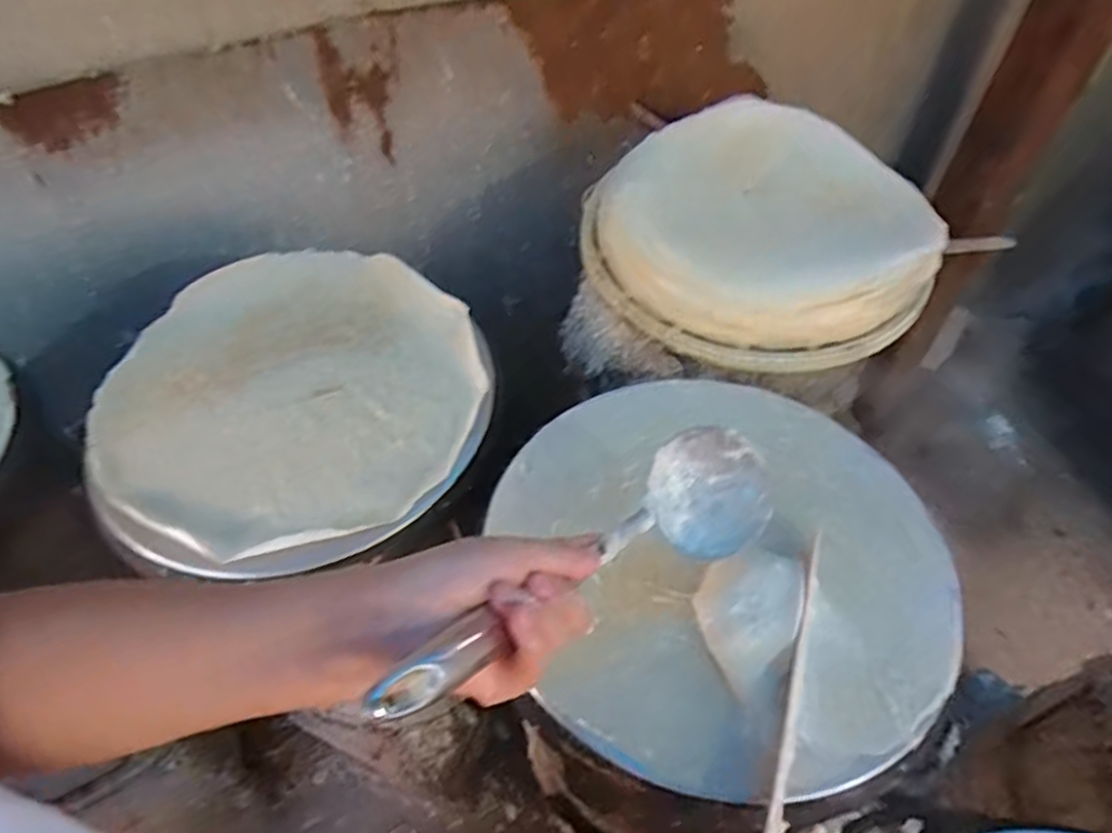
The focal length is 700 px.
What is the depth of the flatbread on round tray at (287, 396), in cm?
65.8
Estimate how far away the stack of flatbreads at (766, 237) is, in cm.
81.0
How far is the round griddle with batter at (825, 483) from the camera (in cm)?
56.3
